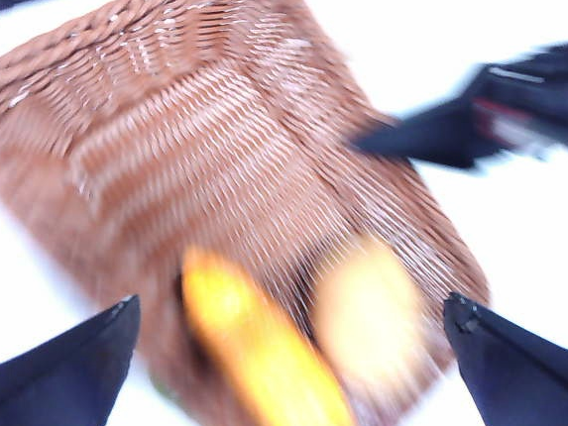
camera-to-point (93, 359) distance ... 9.1 centimetres.
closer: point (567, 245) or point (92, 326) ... Point (92, 326).
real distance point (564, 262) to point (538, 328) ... 8.1 centimetres.
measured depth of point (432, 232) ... 32.4 centimetres.
